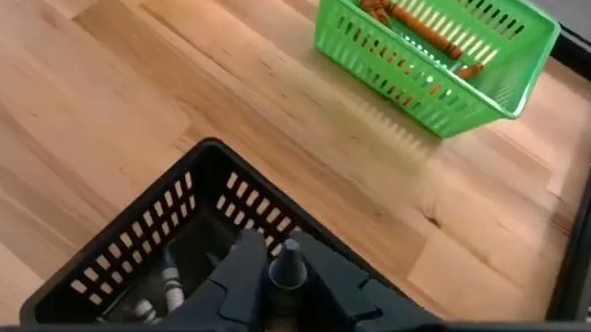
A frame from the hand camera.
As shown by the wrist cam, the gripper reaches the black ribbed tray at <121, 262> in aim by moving down.
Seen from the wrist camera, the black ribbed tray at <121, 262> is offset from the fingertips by 0.070 m left.
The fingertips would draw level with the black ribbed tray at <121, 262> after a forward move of 0.055 m.
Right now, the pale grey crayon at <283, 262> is 0.027 m from the gripper tips.
